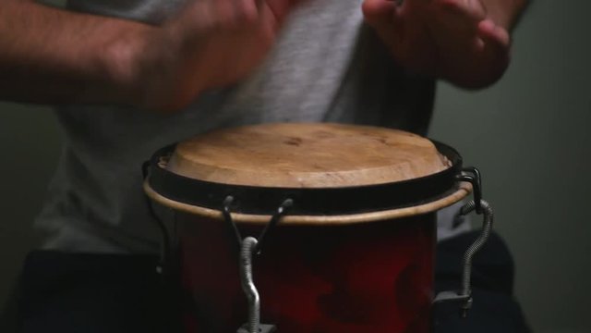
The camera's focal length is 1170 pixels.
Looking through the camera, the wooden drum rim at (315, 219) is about 79.8 centimetres away.
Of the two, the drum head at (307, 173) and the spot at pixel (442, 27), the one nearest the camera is the drum head at (307, 173).
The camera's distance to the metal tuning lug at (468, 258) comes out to 90.3 centimetres.
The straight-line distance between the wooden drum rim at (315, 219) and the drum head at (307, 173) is 3.7 centimetres.
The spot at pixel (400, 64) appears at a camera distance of 113.6 centimetres.
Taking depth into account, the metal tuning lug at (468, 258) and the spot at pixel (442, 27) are 22.2 centimetres apart.
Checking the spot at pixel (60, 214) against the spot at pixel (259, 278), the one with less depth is the spot at pixel (259, 278).
